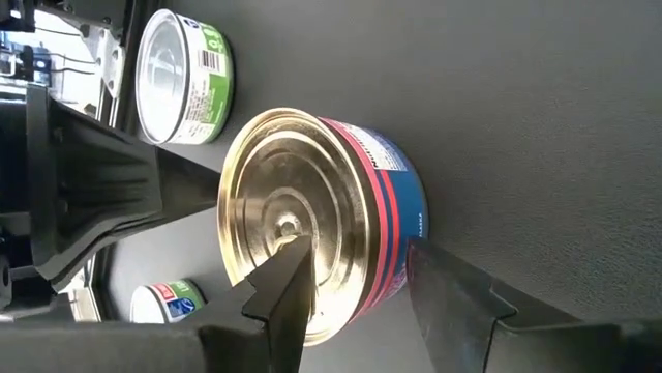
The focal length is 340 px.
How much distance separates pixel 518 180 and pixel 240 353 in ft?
0.317

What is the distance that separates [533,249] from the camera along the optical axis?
103 mm

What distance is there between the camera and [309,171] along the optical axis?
0.370 feet

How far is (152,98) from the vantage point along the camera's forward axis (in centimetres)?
23.3

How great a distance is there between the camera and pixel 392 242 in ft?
0.359

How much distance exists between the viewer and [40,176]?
10.4 cm

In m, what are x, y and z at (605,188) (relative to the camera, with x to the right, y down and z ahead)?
(0.074, 0.000, 0.090)

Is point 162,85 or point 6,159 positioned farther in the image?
point 162,85

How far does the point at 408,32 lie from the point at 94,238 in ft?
0.474

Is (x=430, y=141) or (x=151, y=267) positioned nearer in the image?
(x=430, y=141)

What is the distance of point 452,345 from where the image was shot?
0.077 m

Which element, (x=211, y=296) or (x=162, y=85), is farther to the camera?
(x=211, y=296)

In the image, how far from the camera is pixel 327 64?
0.517 feet

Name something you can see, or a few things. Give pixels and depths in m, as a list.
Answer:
- red-and-blue-labelled can (295, 197): 0.118 m

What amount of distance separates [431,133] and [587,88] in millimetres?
47

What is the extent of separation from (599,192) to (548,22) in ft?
0.167

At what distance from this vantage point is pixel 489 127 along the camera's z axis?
0.110 metres

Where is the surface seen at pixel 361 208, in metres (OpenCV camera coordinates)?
(0.008, 0.006, 0.103)
